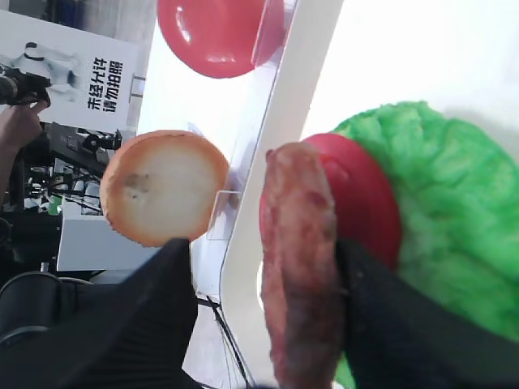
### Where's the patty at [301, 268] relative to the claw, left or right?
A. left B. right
B. right

